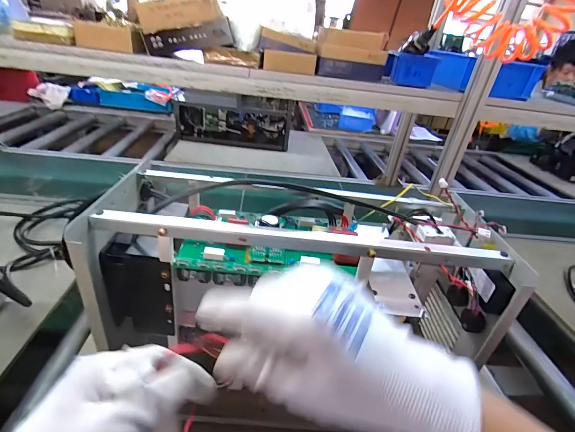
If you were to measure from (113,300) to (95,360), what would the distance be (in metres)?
0.202

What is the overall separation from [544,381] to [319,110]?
202.4 cm

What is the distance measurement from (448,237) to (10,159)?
4.894 feet

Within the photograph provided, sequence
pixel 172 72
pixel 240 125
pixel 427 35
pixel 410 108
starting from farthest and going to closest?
1. pixel 240 125
2. pixel 410 108
3. pixel 172 72
4. pixel 427 35

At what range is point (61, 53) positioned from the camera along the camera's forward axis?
2.439 feet

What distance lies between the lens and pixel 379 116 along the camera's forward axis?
2.032 meters

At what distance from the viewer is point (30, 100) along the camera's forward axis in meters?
1.823

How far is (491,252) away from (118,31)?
0.892m

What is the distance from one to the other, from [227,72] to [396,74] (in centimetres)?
42.7

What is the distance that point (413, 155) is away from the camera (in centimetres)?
201.6

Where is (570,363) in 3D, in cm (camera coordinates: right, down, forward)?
(84.4, 44.1, 94.9)

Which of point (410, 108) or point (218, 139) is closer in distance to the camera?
point (410, 108)

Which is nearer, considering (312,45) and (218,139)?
(312,45)

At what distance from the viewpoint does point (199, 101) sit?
4.910 feet

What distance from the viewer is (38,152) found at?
1.264 metres

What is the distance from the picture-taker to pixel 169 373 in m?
0.213

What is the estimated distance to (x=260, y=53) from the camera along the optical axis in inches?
31.13

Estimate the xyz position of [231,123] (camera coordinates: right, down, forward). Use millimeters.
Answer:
(-271, -448, 1549)

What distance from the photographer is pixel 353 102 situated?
2.788 feet

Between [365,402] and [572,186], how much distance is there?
2067 millimetres

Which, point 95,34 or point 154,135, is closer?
point 95,34

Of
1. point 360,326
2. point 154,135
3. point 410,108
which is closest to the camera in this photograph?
point 360,326

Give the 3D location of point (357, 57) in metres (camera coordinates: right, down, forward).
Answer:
(0.179, -0.404, 0.811)
